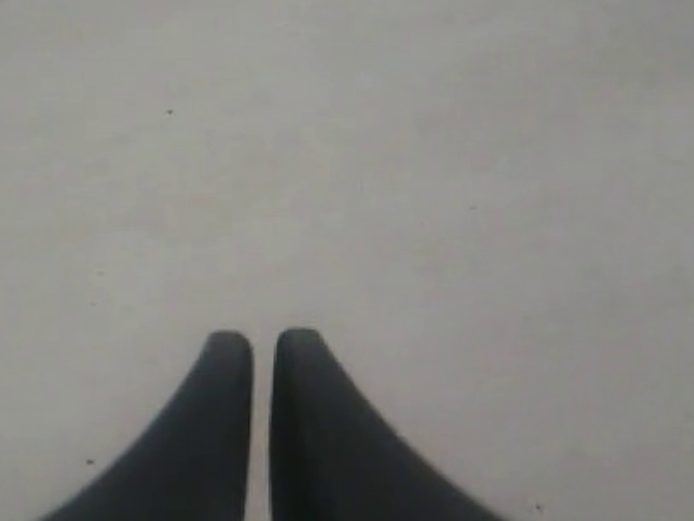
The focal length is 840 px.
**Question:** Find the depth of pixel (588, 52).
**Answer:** 45.5 cm

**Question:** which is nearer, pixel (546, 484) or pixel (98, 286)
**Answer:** pixel (546, 484)

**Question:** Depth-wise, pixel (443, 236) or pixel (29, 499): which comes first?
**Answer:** pixel (29, 499)

